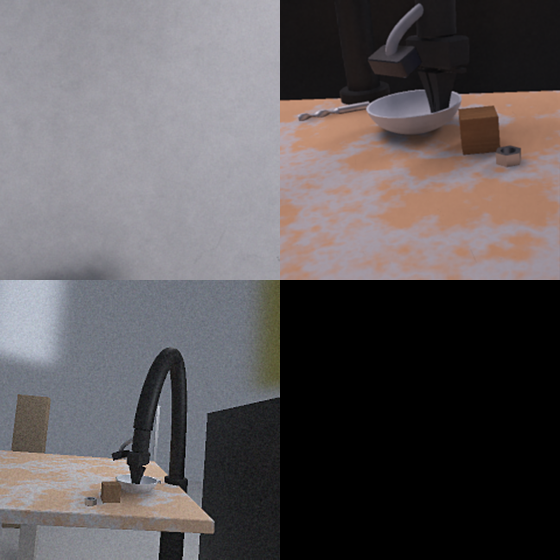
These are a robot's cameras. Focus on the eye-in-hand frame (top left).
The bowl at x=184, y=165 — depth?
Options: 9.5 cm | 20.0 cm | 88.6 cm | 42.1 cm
9.5 cm
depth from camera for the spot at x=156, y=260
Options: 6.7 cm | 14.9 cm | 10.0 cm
10.0 cm
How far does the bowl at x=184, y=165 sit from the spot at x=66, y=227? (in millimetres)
19 mm.
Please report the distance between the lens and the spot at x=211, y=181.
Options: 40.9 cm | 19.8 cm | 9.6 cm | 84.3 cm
9.6 cm
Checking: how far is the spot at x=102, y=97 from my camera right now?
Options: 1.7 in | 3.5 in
3.5 in
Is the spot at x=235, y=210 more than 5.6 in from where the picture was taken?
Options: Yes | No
No
